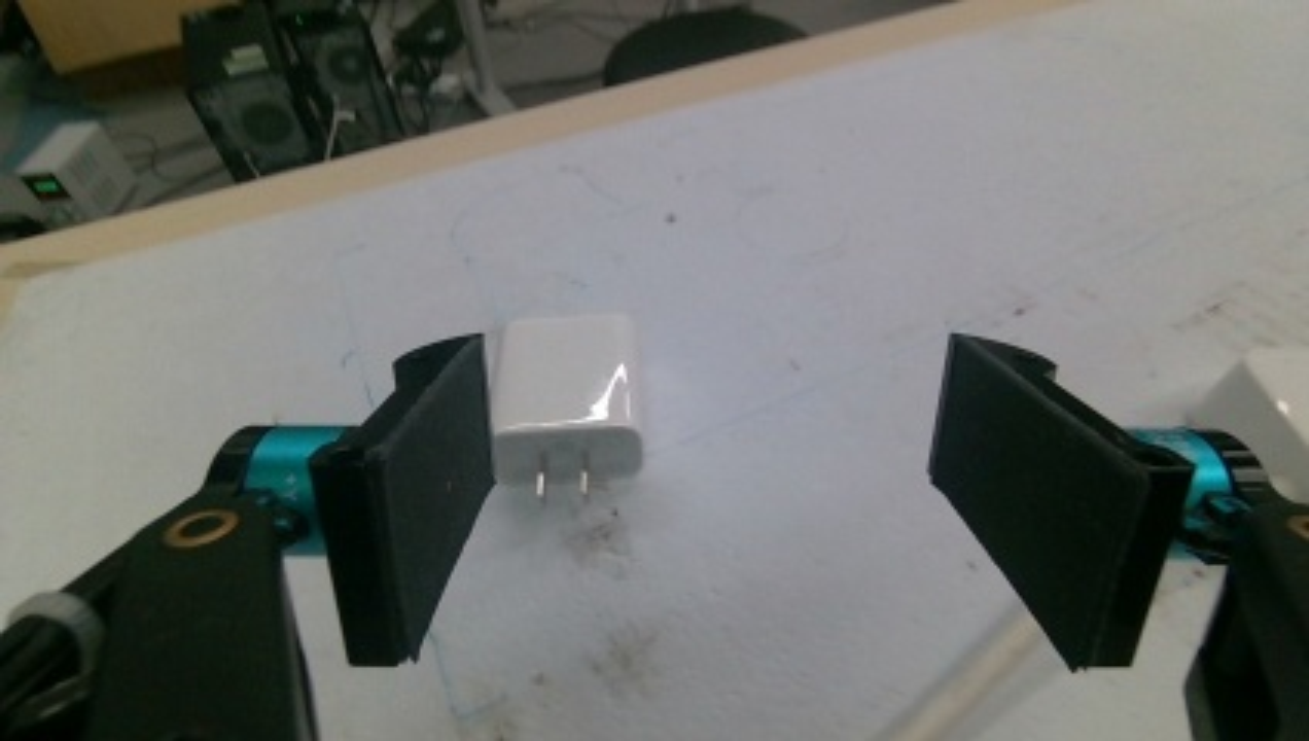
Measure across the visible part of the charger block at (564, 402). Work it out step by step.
Actual span ≈ 5.5 cm
Endpoints: (560, 319), (568, 483)
Apparent span = √((568 - 560)² + (483 - 319)²) = 164 px
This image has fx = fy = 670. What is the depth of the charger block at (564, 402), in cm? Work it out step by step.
Distance from the camera = focal length · actual span / apparent span = 670 · 5.5 / 164 = 22.5 cm
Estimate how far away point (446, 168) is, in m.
0.369
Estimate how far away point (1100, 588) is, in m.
0.072
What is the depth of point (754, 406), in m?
0.235
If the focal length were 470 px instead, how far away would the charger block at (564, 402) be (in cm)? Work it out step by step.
Distance from the camera = focal length · actual span / apparent span = 470 · 5.5 / 164 = 15.8 cm
